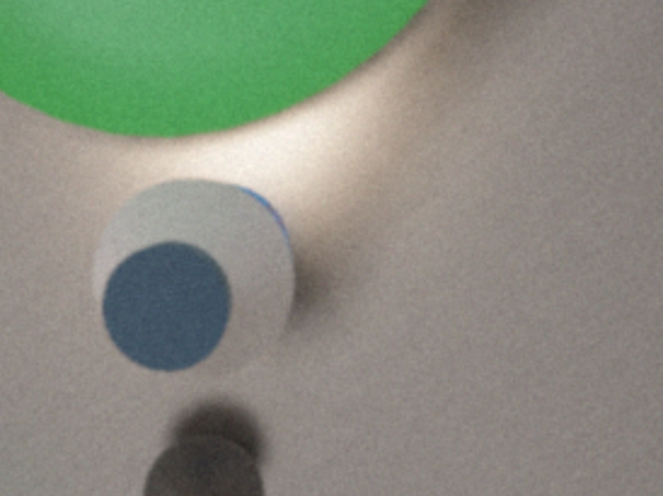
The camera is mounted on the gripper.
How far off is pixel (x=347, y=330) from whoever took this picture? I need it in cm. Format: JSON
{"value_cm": 29.9}

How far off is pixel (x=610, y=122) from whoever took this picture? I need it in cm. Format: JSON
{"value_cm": 30.1}

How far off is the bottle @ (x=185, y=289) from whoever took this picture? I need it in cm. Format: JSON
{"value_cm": 14.2}

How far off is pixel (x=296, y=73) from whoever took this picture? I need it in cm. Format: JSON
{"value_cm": 27.0}

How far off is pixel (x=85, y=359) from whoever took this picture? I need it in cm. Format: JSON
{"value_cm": 29.0}

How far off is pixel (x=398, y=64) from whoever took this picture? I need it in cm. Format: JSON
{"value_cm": 29.2}

